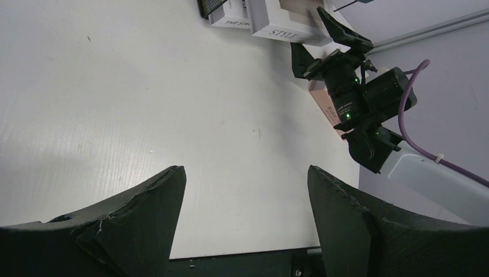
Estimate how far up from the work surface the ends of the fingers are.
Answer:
9.5 in
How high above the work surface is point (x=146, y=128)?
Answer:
0.0 in
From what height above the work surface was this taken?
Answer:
13.9 in
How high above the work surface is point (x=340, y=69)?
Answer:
5.9 in
